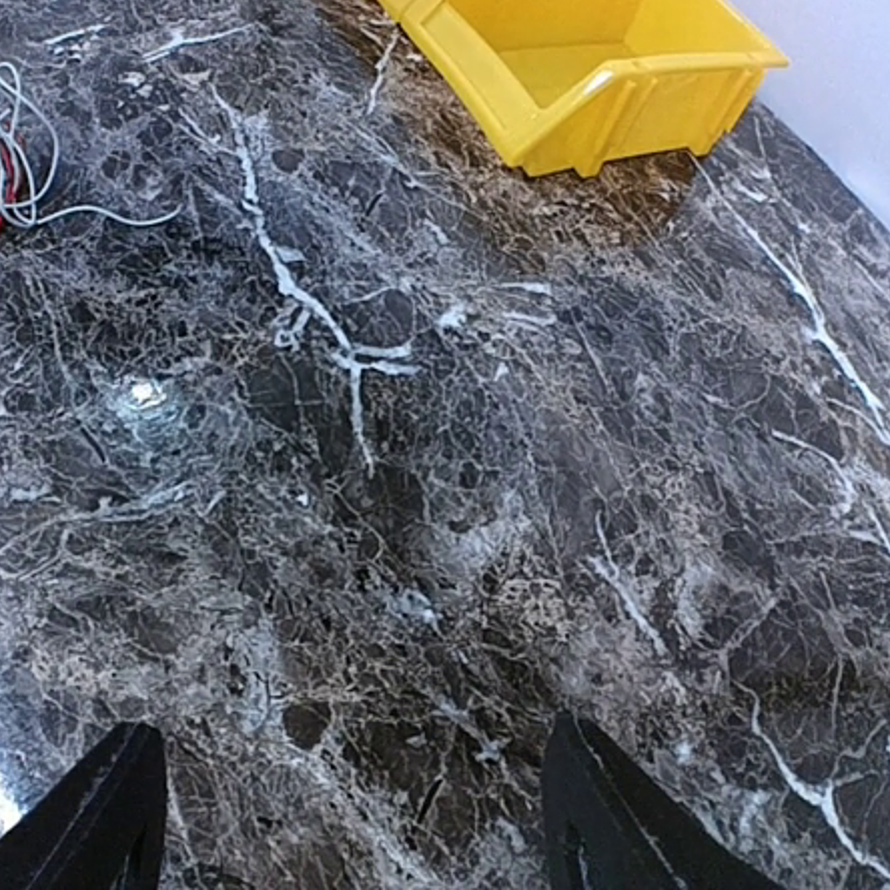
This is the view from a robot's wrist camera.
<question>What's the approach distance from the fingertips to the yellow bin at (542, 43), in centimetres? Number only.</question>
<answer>36.7</answer>
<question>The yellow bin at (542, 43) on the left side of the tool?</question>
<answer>nope</answer>
